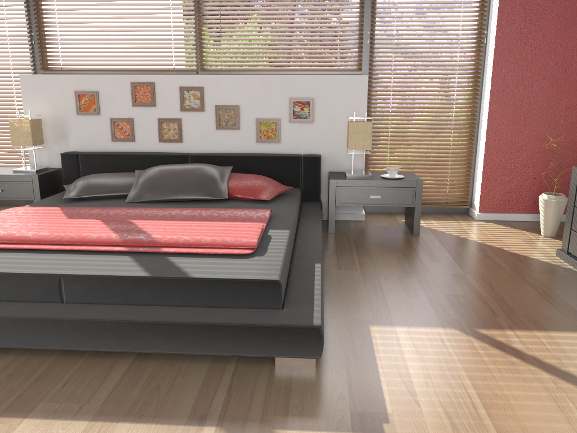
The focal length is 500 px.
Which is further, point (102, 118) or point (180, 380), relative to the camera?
point (102, 118)

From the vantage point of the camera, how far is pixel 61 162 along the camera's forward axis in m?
4.34

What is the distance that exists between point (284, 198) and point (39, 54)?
2.65 m

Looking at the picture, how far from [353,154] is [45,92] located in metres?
2.63

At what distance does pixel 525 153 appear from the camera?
417 cm

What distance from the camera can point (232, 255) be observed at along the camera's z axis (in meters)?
2.33

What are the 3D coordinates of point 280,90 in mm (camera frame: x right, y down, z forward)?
(-62, -1028, 4079)

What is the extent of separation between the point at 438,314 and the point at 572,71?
8.95 ft

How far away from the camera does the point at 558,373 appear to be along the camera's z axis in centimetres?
193

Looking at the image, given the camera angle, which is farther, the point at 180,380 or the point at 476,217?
the point at 476,217

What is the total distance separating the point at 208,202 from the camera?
137 inches

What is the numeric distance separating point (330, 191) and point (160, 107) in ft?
5.26

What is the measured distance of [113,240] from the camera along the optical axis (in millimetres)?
2417

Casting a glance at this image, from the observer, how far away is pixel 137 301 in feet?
6.82

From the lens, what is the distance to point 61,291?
209 cm

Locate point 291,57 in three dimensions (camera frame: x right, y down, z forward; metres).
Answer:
(0.03, -1.36, 4.27)

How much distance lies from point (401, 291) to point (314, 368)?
37.2 inches

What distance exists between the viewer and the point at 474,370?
194cm

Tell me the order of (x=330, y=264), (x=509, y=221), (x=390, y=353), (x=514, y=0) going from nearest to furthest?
(x=390, y=353) < (x=330, y=264) < (x=514, y=0) < (x=509, y=221)

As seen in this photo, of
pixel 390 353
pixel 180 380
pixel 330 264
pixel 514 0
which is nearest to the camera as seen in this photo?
pixel 180 380

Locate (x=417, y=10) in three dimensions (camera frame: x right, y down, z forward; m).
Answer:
(1.07, -1.70, 4.14)

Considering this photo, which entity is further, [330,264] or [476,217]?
[476,217]

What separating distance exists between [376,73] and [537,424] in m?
3.25
